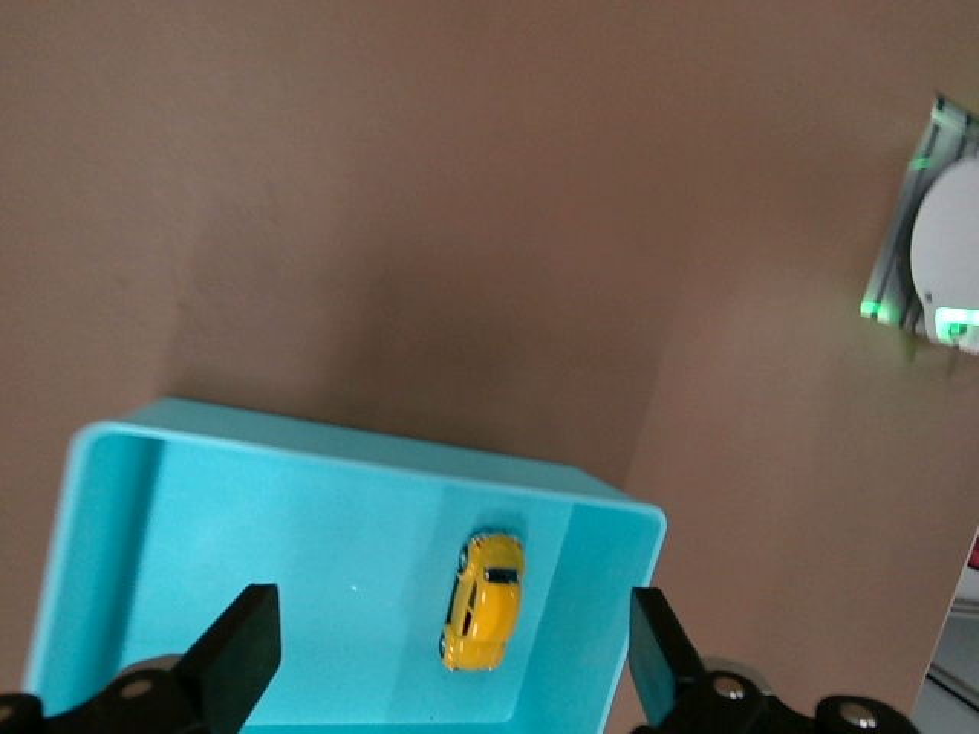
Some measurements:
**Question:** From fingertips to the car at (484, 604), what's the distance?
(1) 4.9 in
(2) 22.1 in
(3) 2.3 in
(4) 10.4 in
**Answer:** (4) 10.4 in

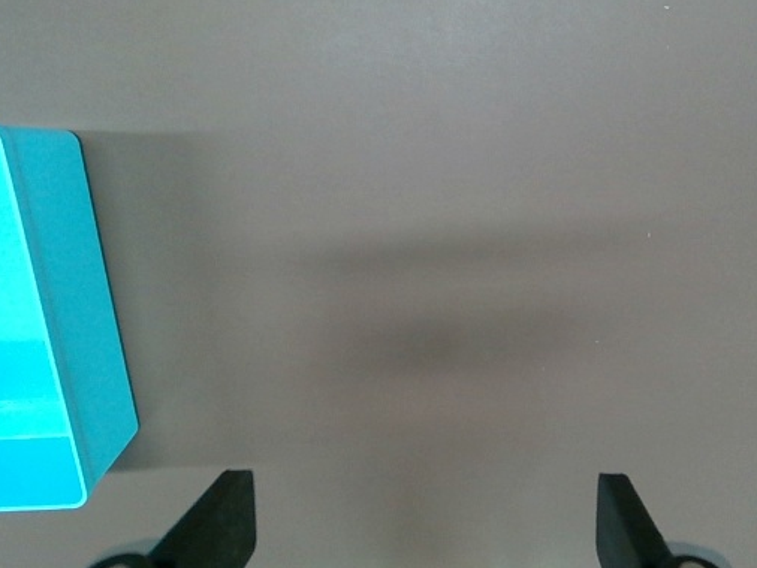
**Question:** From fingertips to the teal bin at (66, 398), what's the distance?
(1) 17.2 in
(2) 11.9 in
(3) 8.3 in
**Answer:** (1) 17.2 in

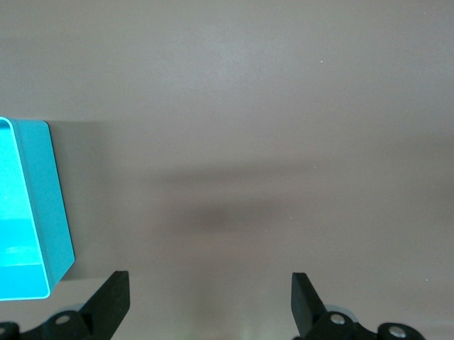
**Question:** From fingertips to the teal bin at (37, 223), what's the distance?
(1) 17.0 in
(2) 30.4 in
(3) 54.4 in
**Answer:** (1) 17.0 in

